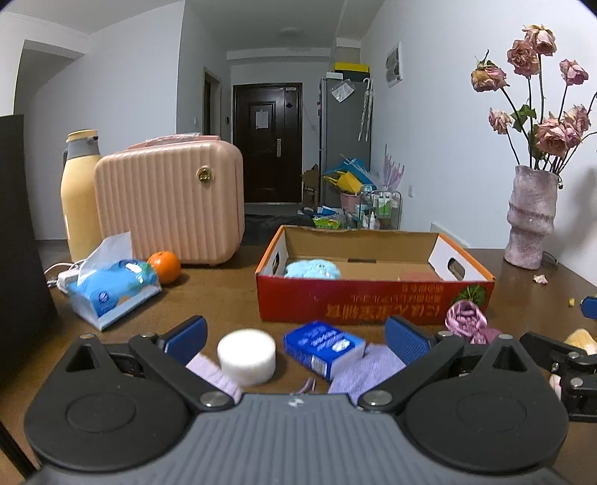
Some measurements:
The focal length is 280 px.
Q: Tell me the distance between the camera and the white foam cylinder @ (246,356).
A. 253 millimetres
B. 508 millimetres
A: A.
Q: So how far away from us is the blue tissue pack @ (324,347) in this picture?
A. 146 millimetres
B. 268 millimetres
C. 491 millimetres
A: B.
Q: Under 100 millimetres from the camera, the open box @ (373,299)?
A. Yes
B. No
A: B.
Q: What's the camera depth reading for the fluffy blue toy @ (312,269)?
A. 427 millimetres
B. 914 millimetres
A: A.
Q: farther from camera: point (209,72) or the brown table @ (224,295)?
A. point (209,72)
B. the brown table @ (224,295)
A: A.
